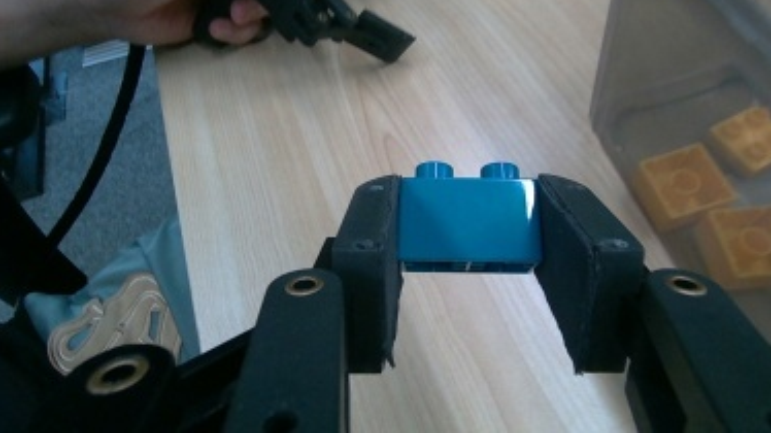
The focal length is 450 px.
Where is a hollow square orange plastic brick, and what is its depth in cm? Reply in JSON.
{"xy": [683, 188], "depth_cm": 18.8}
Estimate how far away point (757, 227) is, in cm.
15.4
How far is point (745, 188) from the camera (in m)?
0.152
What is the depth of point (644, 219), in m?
0.230
